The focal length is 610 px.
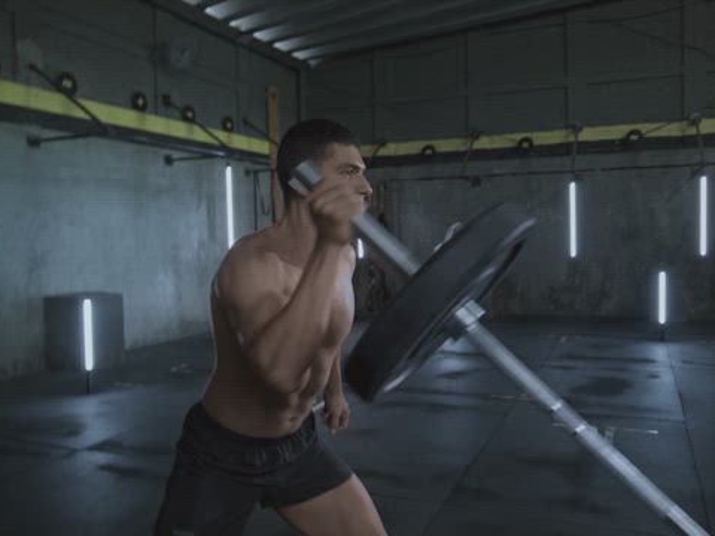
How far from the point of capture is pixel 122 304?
7.09 metres

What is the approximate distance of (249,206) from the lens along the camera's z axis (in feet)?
33.6

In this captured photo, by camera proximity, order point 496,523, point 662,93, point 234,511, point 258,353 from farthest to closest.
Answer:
1. point 662,93
2. point 496,523
3. point 234,511
4. point 258,353

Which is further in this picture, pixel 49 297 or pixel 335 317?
pixel 49 297

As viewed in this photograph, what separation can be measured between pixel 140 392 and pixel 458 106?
295 inches

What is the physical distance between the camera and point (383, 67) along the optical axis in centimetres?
1122

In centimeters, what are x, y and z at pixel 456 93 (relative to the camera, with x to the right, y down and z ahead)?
(175, -309, 1070)

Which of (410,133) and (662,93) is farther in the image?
(410,133)

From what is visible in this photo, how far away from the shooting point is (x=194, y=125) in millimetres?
9012

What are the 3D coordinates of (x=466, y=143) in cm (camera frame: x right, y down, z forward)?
(192, -217, 1059)

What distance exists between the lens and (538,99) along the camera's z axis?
10.2 meters

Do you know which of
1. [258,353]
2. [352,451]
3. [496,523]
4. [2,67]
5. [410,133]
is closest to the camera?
[258,353]

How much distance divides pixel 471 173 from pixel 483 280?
31.3 ft

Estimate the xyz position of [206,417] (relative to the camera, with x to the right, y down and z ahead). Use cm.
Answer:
(-39, 39, 161)

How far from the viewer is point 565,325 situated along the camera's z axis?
9.20 m

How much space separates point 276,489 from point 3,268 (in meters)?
5.83

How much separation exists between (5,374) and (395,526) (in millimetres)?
5219

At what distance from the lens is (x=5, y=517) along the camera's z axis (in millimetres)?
3102

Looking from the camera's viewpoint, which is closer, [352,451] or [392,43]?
[352,451]

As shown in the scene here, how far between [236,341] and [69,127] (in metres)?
6.54

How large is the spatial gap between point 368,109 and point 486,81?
7.33ft

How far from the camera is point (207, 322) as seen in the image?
31.1ft

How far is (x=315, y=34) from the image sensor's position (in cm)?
978
